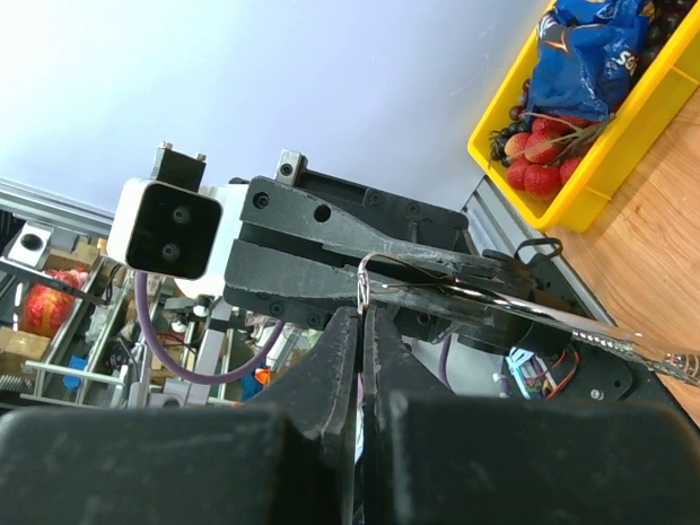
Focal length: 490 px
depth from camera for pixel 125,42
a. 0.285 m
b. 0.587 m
b
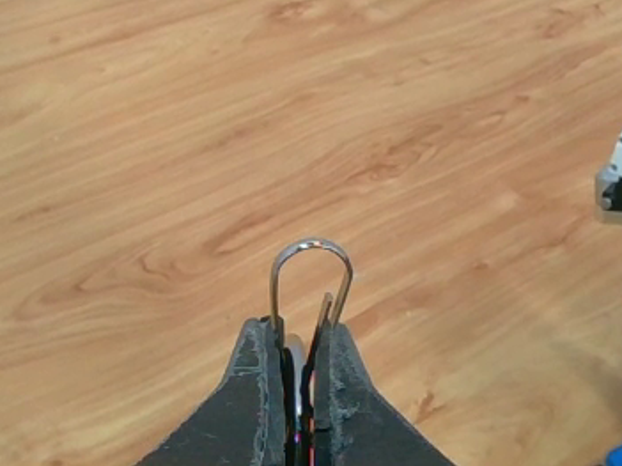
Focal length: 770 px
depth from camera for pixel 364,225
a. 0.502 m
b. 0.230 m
a
